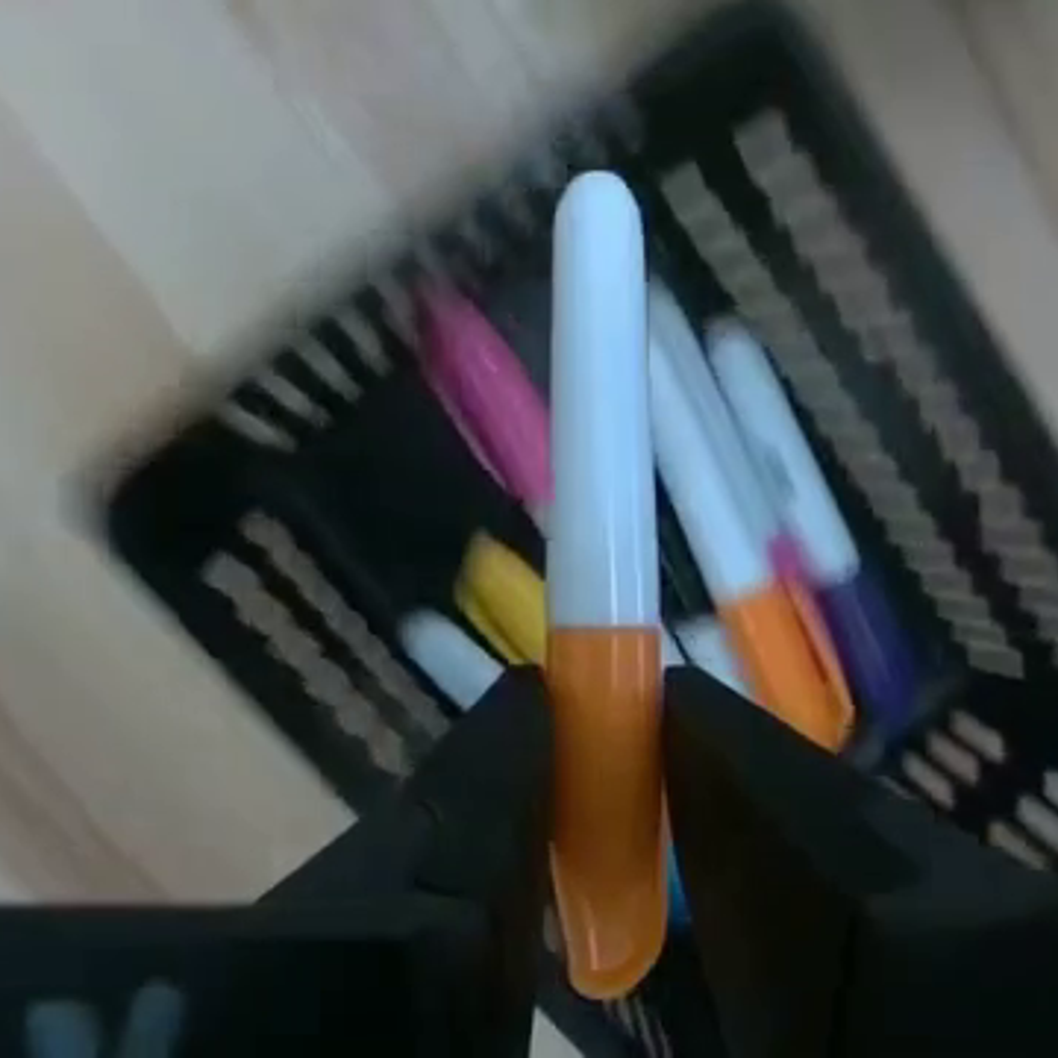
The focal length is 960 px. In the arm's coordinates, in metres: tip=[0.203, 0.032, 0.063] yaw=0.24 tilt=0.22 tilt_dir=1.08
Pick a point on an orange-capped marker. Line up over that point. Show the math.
Orange-capped marker: pixel (598, 530)
Going straight down, the gripper lands at: (604, 695)
Gap right in the image ≈ -0.002 m
Gap up in the image ≈ 0.020 m
Image right, in the arm's axes = (cos(yaw), sin(yaw)) = (cos(0.24), sin(0.24)) = (0.971, 0.238)
Image up, in the arm's axes = (-sin(yaw), cos(yaw)) = (-0.238, 0.971)
Move = gap right · image right + gap up · image up = -0.002 · (0.971, 0.238) + 0.020 · (-0.238, 0.971) = (-0.007, 0.019) m
Target = tip + move = (0.203, 0.032) + (-0.007, 0.019) = (0.196, 0.051) m
Distance to move = √((-0.007)² + 0.019²) = 0.02025 m
Already lined up (within 0.02 m)? 0.02025 ≥ 0.02, so no
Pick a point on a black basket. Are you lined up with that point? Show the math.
Black basket: pixel (1038, 630)
Going straight down, the gripper lands at: (604, 695)
Gap right in the image ≈ 0.092 m
Gap up in the image ≈ -0.011 m (as if seen from straight overhead; perspective puts the point's pixel above the landing spot)
Image right, in the arm's axes = (cos(yaw), sin(yaw)) = (cos(0.24), sin(0.24)) = (0.971, 0.238)
Image up, in the arm's axes = (-sin(yaw), cos(yaw)) = (-0.238, 0.971)
Move = gap right · image right + gap up · image up = 0.092 · (0.971, 0.238) + (-0.011) · (-0.238, 0.971) = (0.092, 0.011) m
Target = tip + move = (0.203, 0.032) + (0.092, 0.011) = (0.295, 0.043) m
Distance to move = √(0.092² + 0.011²) = 0.093 m
Lined up (within 0.02 m)? 0.093 ≥ 0.02, so no
